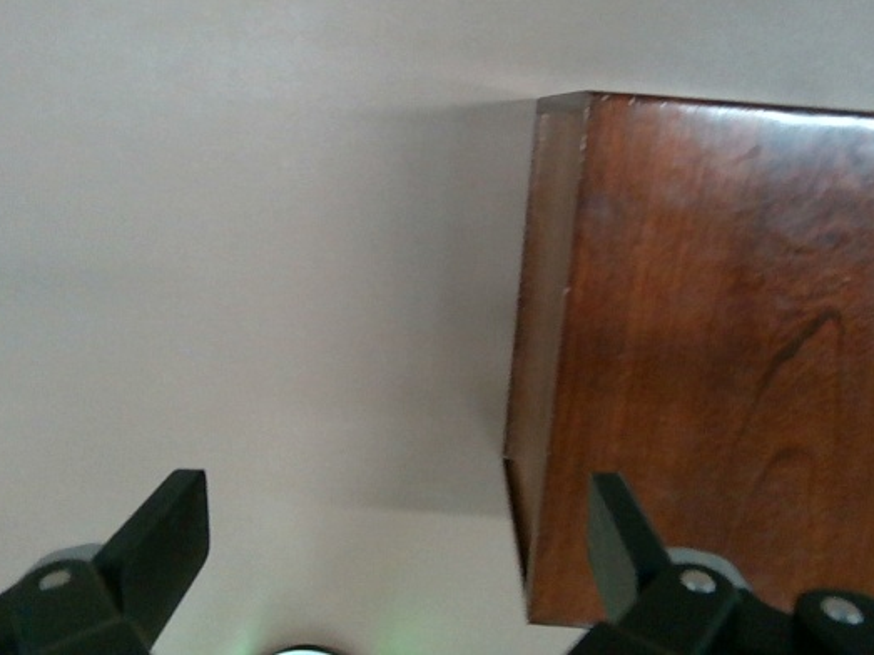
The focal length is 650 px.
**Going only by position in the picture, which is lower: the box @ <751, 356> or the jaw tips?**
the jaw tips

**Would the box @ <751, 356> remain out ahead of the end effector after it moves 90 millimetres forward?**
yes

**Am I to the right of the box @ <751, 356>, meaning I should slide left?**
no

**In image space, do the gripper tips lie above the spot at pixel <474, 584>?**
yes

